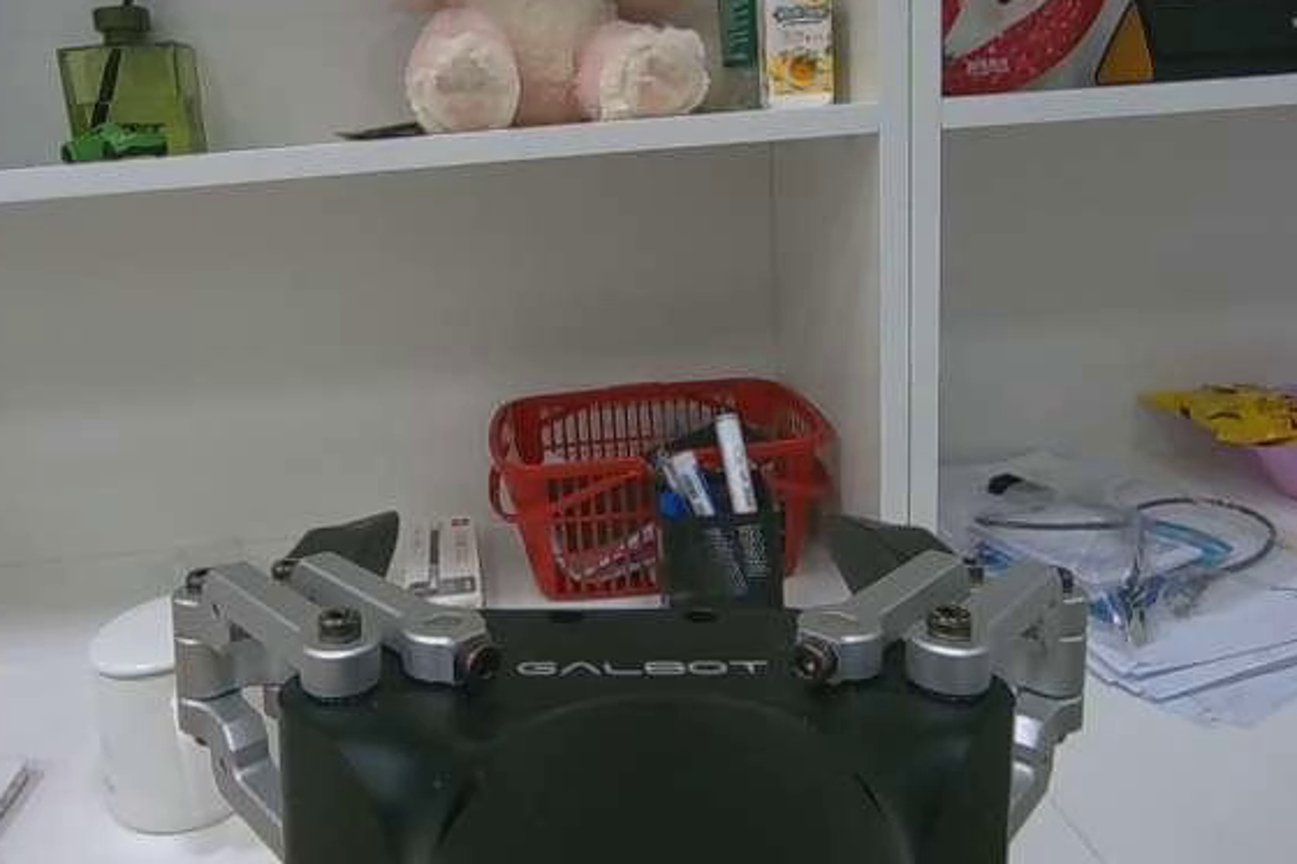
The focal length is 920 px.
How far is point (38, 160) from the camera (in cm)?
70.3
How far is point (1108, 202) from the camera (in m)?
0.80
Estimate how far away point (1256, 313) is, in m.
0.83
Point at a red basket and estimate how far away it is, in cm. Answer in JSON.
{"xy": [596, 506], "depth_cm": 64.2}
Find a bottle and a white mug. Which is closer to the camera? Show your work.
Bottle: at (133, 93), depth ≈ 69.7 cm
White mug: at (154, 770), depth ≈ 45.9 cm
Compare the depths: 45.9 < 69.7
Closer: white mug
